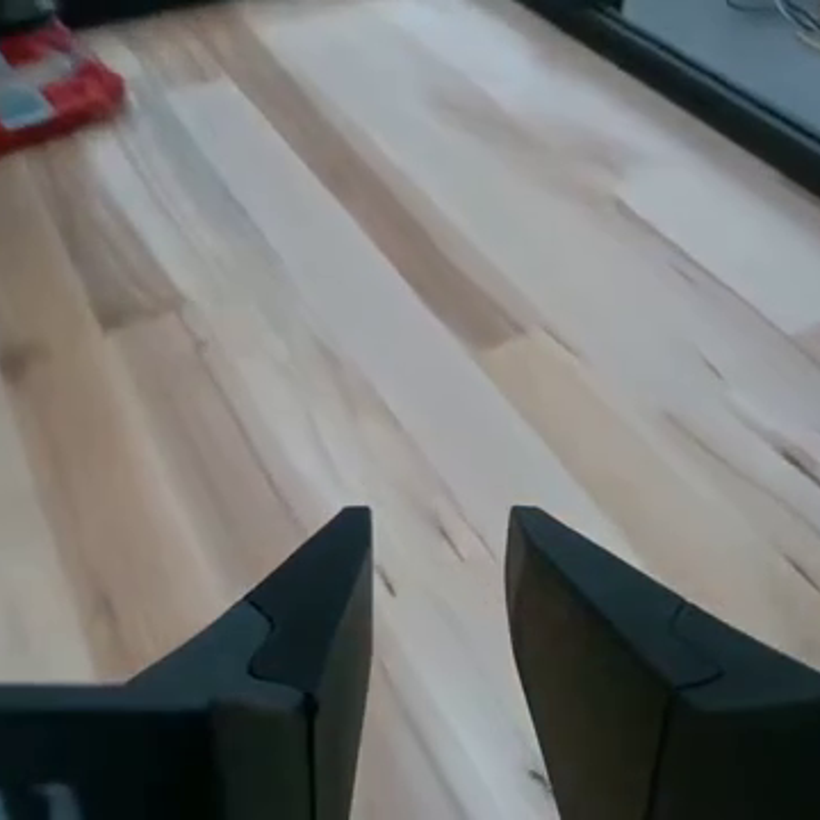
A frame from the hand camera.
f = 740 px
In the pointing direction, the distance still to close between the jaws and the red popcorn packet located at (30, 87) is 36cm.
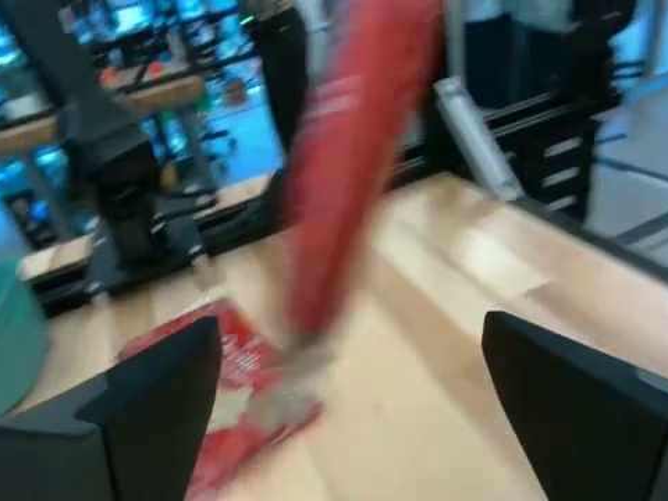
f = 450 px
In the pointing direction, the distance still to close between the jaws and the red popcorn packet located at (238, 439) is 12cm.
